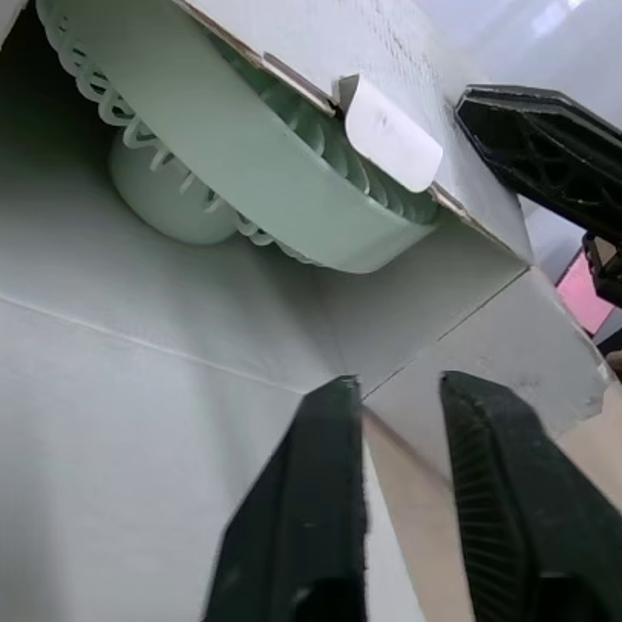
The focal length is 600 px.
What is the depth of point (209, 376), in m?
0.17
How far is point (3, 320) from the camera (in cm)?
13.1
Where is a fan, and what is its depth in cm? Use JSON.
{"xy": [221, 153], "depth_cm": 14.2}
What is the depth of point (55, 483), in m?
0.12
